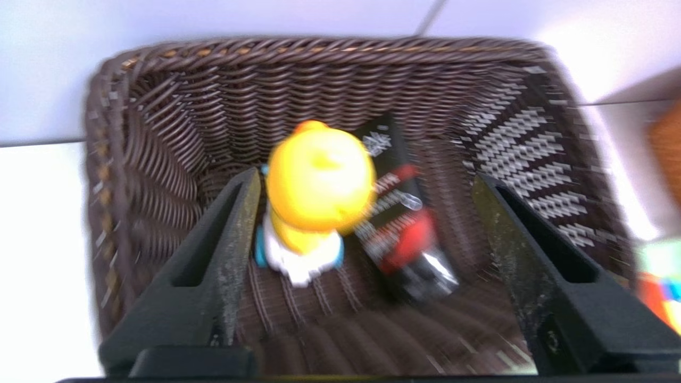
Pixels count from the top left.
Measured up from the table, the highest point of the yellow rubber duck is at 0.14 m.
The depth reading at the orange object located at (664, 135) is 0.38 m.
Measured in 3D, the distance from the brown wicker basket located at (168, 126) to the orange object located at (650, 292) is 0.38 m.
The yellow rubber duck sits 0.14 m from the camera.
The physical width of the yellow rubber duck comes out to 0.05 m.
